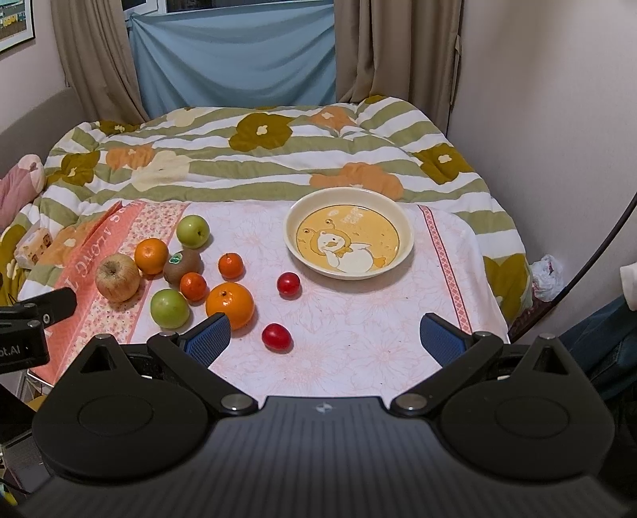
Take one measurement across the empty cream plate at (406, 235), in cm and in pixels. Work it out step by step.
Real span ≈ 19.8 cm
Edges: (284, 233), (413, 233)
Span in the image = 413 - 284 = 129 px
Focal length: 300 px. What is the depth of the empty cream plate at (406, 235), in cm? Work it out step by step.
Depth = focal length · real span / span in the image = 300 · 19.8 / 129 = 46.0 cm
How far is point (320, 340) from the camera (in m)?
0.358
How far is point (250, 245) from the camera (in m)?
0.473
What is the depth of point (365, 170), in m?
0.944
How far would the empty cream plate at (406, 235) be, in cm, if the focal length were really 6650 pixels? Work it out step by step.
Depth = focal length · real span / span in the image = 6650 · 19.8 / 129 = 1020.7 cm
